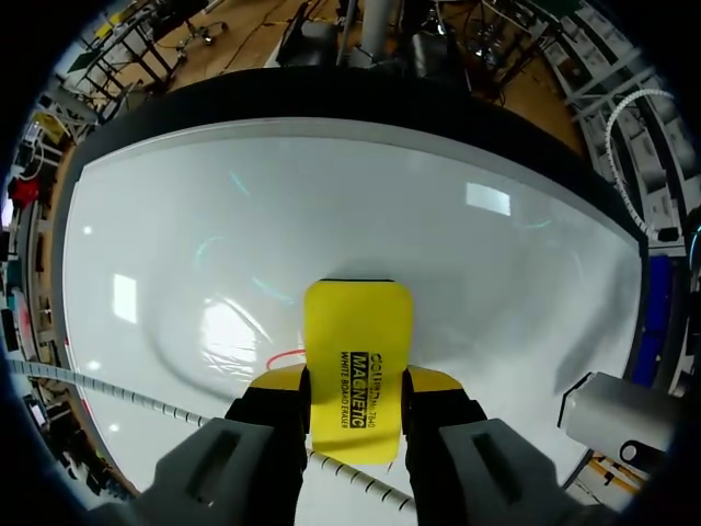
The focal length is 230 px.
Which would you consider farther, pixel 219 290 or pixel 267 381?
pixel 219 290

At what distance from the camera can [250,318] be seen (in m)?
0.125

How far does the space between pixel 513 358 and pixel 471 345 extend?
0.044 meters

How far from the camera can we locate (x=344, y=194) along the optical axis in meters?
0.128

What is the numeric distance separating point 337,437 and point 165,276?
15.1cm

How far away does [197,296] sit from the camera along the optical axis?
12.4 centimetres

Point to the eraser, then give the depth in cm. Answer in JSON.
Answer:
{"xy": [358, 367], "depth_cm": 9.2}

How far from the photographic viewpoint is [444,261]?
0.130m

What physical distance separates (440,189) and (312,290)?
0.323 ft

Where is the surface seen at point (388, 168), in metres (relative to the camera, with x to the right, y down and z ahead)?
(0.019, -0.060, 0.130)

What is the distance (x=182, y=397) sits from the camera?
12.1 centimetres

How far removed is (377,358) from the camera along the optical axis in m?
0.092

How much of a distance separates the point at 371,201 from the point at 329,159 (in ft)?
0.122

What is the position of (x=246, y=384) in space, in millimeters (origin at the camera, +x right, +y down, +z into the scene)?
(-71, 75, 125)

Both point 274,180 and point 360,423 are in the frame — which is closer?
point 360,423

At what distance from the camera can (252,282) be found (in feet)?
0.412

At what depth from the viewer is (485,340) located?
0.131 m

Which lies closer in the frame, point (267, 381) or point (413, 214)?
point (267, 381)
